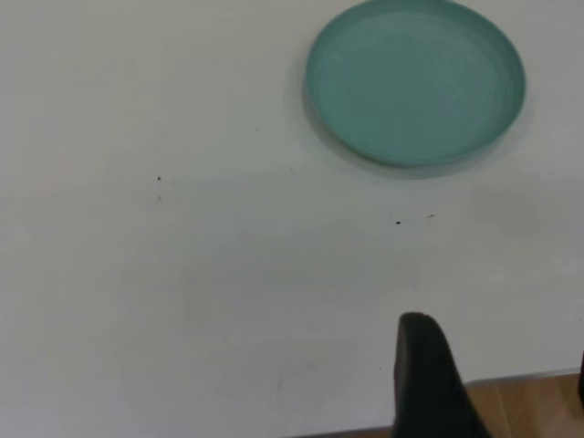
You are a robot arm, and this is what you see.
[INFO] the wooden floor seen at (529, 410) ↔ the spot at (229, 316) distance: 236mm.
[INFO] farther from lens, the wooden floor seen at (529, 410) or the spot at (151, 113): The spot at (151, 113).
[INFO] camera depth of the spot at (229, 316): 438mm.
[INFO] the spot at (520, 57) vs the spot at (484, 230) farther: The spot at (520, 57).
[INFO] distance camera to the spot at (266, 95): 532mm.
